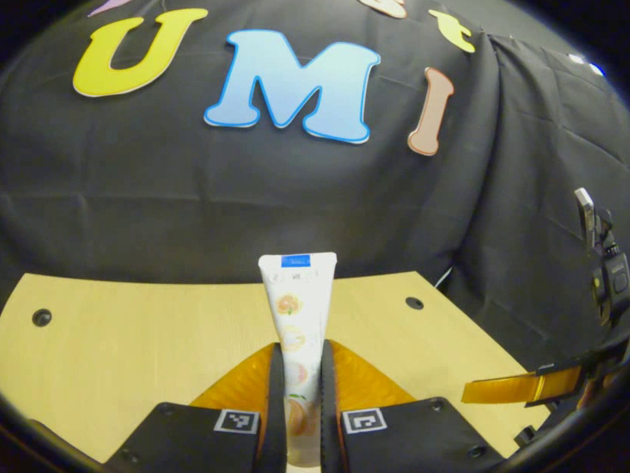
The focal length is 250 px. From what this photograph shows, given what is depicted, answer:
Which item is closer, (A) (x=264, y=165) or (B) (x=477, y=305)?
(A) (x=264, y=165)

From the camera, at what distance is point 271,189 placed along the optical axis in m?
0.631

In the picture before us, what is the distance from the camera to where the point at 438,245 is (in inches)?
34.68

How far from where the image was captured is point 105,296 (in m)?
0.375

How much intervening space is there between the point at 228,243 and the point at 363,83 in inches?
25.41

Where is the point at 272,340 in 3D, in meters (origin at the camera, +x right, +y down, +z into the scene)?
(-0.081, 0.233, 0.435)

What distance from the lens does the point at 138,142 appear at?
17.38 inches

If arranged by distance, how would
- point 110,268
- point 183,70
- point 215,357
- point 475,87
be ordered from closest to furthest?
point 215,357, point 183,70, point 110,268, point 475,87

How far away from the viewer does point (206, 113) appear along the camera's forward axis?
19.24 inches

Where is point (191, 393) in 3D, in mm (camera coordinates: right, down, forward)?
(-187, 279, 268)

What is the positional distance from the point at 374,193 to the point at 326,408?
703 millimetres

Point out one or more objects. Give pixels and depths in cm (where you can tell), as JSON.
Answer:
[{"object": "wooden desktop", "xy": [133, 340], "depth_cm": 31.5}, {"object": "toothpaste", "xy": [299, 295], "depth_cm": 11.1}, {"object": "stand", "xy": [607, 279]}]

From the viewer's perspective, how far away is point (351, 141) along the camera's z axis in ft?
2.061

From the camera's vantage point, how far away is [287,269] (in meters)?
0.110

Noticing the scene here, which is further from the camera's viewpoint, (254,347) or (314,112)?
(314,112)

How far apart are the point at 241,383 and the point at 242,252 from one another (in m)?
0.608

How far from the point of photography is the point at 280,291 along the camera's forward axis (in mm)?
110

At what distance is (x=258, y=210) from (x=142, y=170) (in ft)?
1.096
